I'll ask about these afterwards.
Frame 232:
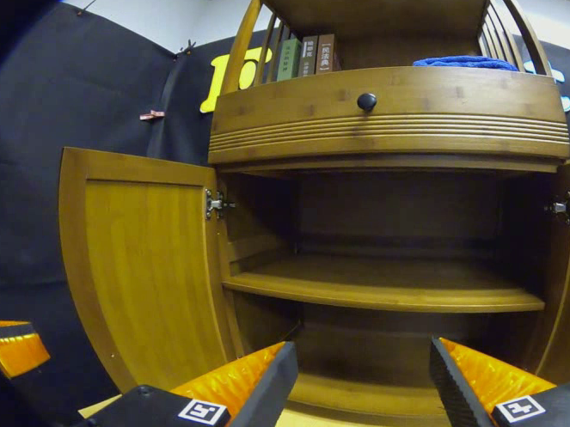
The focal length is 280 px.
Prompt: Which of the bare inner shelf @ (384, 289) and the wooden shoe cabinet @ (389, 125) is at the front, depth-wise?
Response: the wooden shoe cabinet

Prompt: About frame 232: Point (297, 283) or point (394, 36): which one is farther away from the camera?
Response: point (394, 36)

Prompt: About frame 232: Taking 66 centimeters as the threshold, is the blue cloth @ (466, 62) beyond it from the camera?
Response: no

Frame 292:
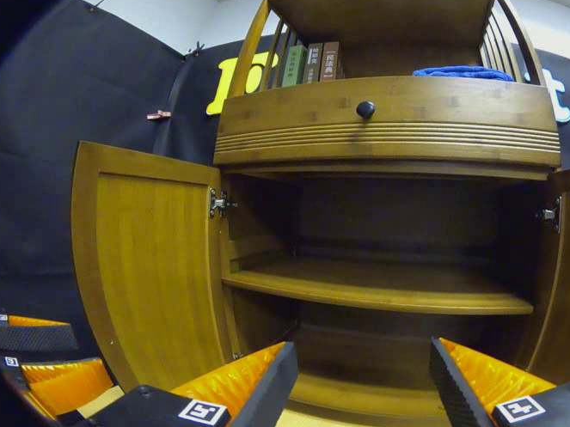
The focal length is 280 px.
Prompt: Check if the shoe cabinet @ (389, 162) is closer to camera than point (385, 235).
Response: yes

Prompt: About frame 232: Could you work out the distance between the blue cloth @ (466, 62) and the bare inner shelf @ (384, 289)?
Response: approximately 46.3 centimeters

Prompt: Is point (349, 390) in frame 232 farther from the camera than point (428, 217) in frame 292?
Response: no

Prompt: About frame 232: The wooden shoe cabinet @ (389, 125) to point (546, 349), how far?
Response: approximately 41.3 centimeters

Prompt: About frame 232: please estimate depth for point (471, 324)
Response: approximately 57.9 centimeters

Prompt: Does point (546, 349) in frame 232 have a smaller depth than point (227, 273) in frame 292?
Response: yes

